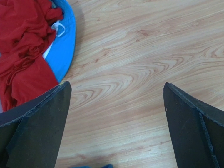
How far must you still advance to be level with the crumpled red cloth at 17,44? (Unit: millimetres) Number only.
197
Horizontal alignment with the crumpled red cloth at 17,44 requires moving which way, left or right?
left
